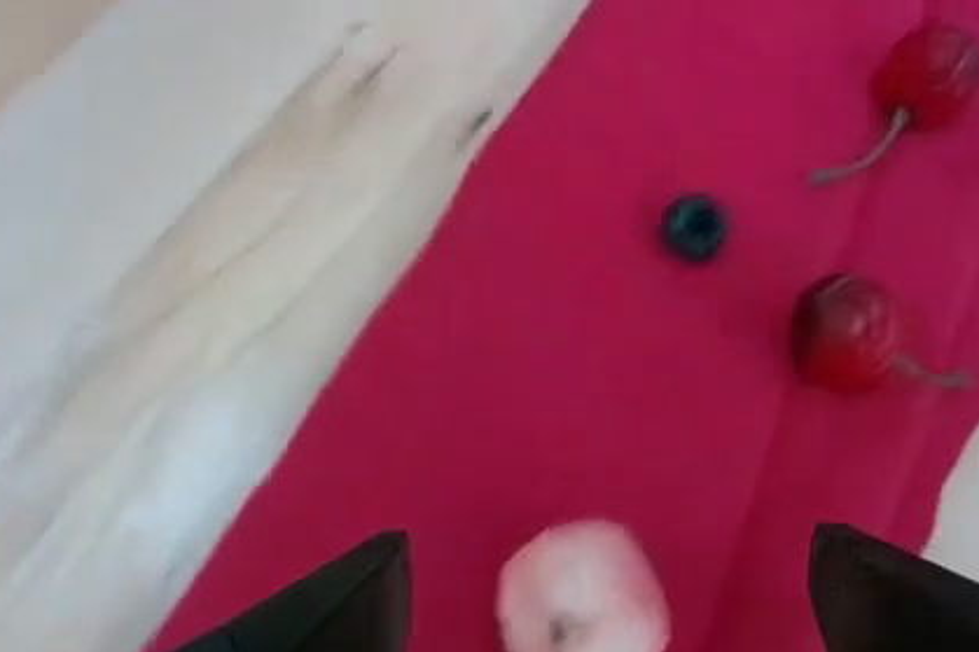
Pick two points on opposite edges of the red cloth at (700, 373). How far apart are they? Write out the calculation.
Physical span ≈ 12.9 cm
Opposite edges: (439, 234), (936, 499)
Span in the image = sqrt((936 - 439)^2 + (499 - 234)^2) = 563 px
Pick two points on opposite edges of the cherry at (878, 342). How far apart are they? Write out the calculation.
Physical span ≈ 2.1 cm
Opposite edges: (876, 284), (880, 382)
Span in the image = sqrt((880 - 876)^2 + (382 - 284)^2) = 98 px
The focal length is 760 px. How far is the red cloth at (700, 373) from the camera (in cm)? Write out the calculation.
Depth = focal length * physical span / span in the image = 760 * 12.9 / 563 = 17.4 cm
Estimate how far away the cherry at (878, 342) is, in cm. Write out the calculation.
Depth = focal length * physical span / span in the image = 760 * 2.1 / 98 = 16.3 cm
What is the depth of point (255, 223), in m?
0.165
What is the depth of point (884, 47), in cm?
19.6
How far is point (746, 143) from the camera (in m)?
0.184
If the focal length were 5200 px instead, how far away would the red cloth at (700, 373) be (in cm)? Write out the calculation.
Depth = focal length * physical span / span in the image = 5200 * 12.9 / 563 = 119.1 cm
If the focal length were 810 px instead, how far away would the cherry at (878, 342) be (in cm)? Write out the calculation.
Depth = focal length * physical span / span in the image = 810 * 2.1 / 98 = 17.4 cm
